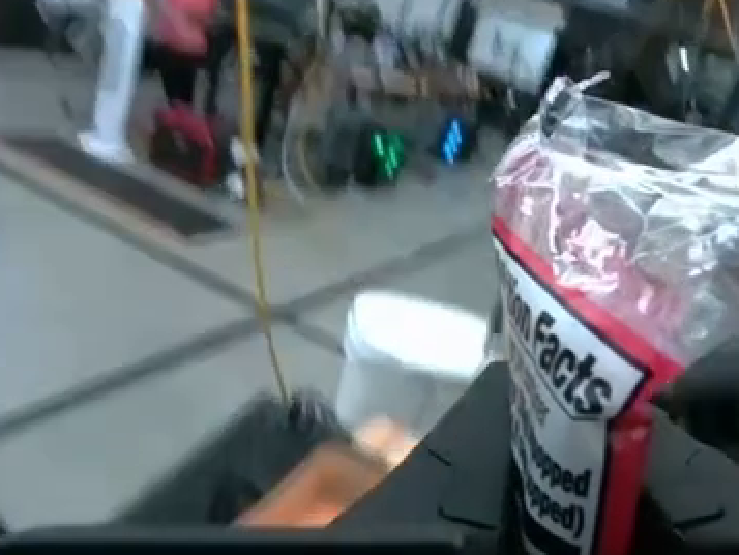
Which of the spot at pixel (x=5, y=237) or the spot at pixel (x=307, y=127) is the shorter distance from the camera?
The spot at pixel (x=5, y=237)
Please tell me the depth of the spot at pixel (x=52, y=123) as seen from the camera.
4.5 m
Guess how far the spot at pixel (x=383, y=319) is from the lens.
1.7 m
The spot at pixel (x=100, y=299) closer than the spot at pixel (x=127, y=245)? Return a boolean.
True
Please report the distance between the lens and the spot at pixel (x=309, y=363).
2.7 m
